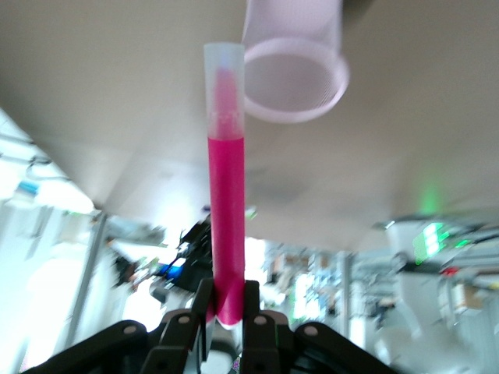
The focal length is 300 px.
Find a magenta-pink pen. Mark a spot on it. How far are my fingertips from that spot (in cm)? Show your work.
Where the fingertips would meet: pixel (231, 298), depth ≈ 16.4 cm
Magenta-pink pen: pixel (227, 187), depth ≈ 12.4 cm
Forward = object depth - fingertip depth = 12.4 - 16.4 = -4.0 cm
Right of the fingertips ≈ 0.1 cm
Down from the fingertips ≈ -6.0 cm
Total distance = sqrt(forward^2 + right^2 + down^2) = sqrt((-4.0)^2 + 0.1^2 + (-6.0)^2) = 7.2 cm
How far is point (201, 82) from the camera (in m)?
0.388
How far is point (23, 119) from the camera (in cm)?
53.6
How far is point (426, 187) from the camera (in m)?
0.626
